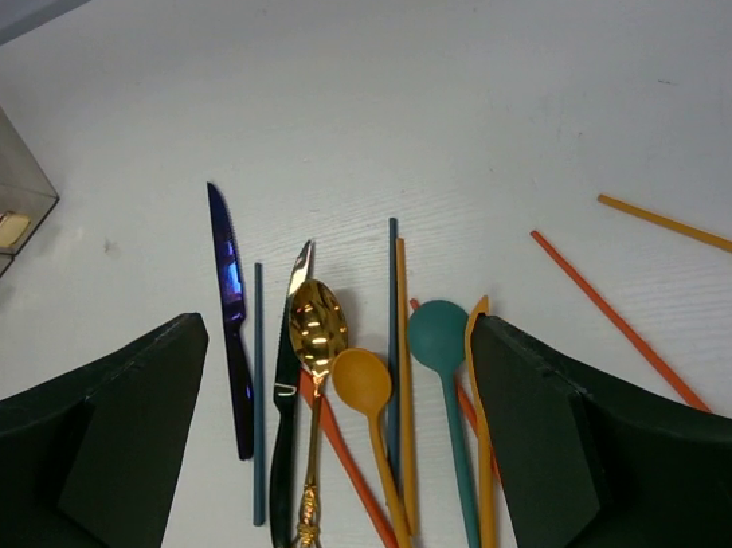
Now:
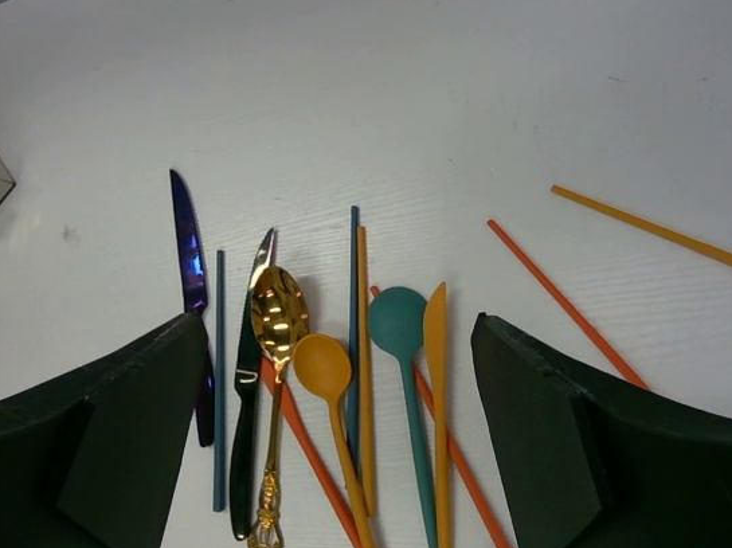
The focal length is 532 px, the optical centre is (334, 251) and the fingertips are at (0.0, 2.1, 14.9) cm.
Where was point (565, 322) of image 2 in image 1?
[615, 337]
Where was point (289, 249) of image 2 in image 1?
[327, 261]
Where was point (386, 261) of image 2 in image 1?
[425, 273]
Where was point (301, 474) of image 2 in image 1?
[341, 490]
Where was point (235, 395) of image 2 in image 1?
[274, 409]
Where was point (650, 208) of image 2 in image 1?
[705, 217]
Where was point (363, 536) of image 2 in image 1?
out of view
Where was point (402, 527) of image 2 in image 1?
[445, 546]
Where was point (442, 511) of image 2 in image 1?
[487, 531]
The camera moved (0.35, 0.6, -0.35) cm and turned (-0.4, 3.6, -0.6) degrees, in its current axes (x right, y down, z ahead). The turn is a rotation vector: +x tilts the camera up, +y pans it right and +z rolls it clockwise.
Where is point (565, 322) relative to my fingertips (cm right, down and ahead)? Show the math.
Same point in image 1: (615, 337)
Lens distortion: small
Corrected for the turn = (615, 337) rotated by (0.4, -3.6, 0.6) degrees = (572, 333)
Parallax in y = 333 - 322 = 11 px
Pixels from centre = 333 - 251 = 82 px
Depth = (focal length * move down - pixels from centre * move ahead) / parallax = (532 * 0.6 - 82 * (-0.35)) / 11 = (319.2 - (-28.7)) / 11 = 347.9 / 11 = 31.6 cm
Right of the camera = (x - centre x) * depth / focal length = (565 - 334) * 31.6 / 532 = 13.7 cm
Down from the camera = (y - centre y) * depth / focal length = (322 - 251) * 31.6 / 532 = 4.2 cm
Offset = (right, down, depth) - fingertips = (13.7, 4.2, 31.6) - (0.0, 2.1, 14.9) = (13.7, 2.1, 16.7) cm
If I closed now, would that point be between the fingertips? no
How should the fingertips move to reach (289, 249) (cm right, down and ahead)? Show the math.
Same point in image 1: (327, 261)
Lens distortion: small
Corrected for the turn = (327, 261) rotated by (0.4, -3.6, 0.6) degrees = (293, 257)
Parallax in y = 257 - 249 = 8 px, too small to triangulate
Depth by eye ~ 37.9 cm
Right of the camera = (x - centre x) * depth / focal length = (289 - 334) * 37.9 / 532 = -3.2 cm
Down from the camera = (y - centre y) * depth / focal length = (249 - 251) * 37.9 / 532 = -0.1 cm
Offset = (right, down, depth) - fingertips = (-3.2, -0.1, 37.9) - (0.0, 2.1, 14.9) = (-3.2, -2.2, 23.0) cm
If I closed now, would that point be between the fingertips? no
